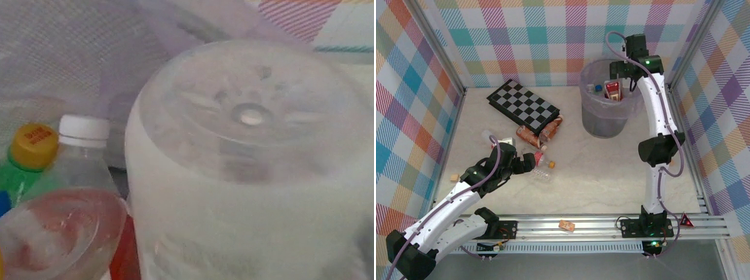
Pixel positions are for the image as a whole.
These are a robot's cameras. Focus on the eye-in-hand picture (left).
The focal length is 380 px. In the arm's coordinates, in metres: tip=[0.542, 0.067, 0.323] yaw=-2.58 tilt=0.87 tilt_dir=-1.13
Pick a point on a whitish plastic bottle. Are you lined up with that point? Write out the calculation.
Whitish plastic bottle: at (253, 195)
Where the gripper would land if lowered vertically: (191, 252)
Gap right in the picture ~ 0.012 m
Gap up in the picture ~ 0.011 m
Picture right, in the arm's axes = (cos(yaw), sin(yaw)) = (cos(-2.58), sin(-2.58)) = (-0.846, -0.533)
Picture up, in the arm's axes = (-sin(yaw), cos(yaw)) = (0.533, -0.846)
Move = gap right * picture right + gap up * picture up = 0.012 * (-0.846, -0.533) + 0.011 * (0.533, -0.846) = (-0.004, -0.016) m
Goal = tip + move = (0.542, 0.067) + (-0.004, -0.016) = (0.538, 0.051) m
Distance to move = sqrt((-0.004)**2 + (-0.016)**2) = 0.016 m
Lined up (within 0.02 m)? 0.016 < 0.02, so yes
